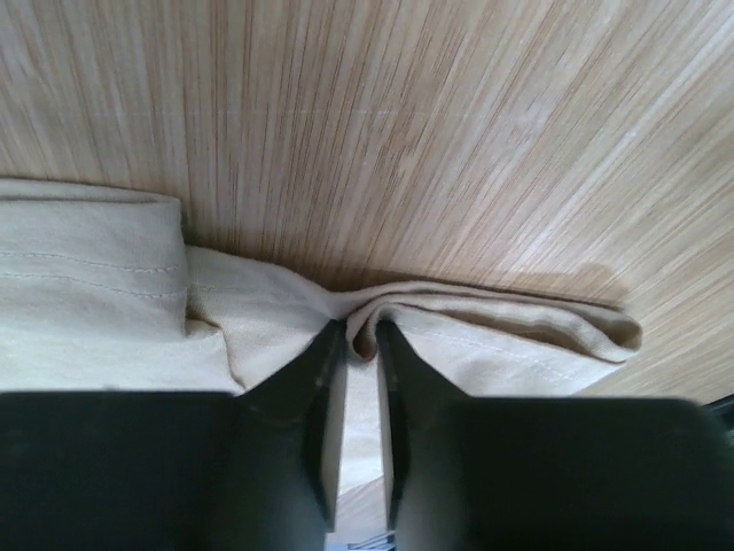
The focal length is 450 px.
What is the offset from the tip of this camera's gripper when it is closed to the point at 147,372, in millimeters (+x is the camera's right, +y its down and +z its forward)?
(-78, 17, 13)

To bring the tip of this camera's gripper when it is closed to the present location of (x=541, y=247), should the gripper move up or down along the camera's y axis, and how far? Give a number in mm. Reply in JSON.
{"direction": "up", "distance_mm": 26}

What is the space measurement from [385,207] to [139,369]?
0.369 feet

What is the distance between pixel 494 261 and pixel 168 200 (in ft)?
0.283

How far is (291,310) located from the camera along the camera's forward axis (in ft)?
0.446

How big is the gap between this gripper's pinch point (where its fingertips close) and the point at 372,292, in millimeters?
23

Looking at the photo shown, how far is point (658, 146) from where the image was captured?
0.314ft

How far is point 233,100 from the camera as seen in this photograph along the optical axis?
0.277 ft

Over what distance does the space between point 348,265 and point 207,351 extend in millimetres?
60

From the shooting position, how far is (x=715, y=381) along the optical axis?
0.209 m

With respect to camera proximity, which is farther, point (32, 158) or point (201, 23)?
point (32, 158)

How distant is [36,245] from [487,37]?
110 millimetres

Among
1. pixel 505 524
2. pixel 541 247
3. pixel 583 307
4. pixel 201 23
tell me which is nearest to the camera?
pixel 505 524

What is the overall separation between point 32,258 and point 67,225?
16mm

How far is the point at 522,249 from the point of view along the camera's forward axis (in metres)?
0.123

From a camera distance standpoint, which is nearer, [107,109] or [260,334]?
[107,109]

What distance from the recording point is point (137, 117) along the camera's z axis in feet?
0.284

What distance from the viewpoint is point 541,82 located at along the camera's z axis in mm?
83

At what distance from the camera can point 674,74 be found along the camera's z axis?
0.270 feet

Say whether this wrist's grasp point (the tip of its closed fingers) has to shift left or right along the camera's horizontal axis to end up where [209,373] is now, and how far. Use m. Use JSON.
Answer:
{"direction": "left", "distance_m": 0.056}

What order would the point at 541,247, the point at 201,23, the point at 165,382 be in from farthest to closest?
the point at 165,382, the point at 541,247, the point at 201,23

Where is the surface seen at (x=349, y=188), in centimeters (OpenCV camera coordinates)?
(-0.4, -2.0, 10.3)

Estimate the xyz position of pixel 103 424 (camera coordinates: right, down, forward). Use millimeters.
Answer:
(-20, 11, 34)

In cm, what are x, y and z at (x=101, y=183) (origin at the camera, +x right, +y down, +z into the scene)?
(-6.0, -2.1, 10.0)

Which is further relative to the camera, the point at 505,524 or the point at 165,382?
the point at 165,382

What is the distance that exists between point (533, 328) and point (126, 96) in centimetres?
13.2

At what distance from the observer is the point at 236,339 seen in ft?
0.482
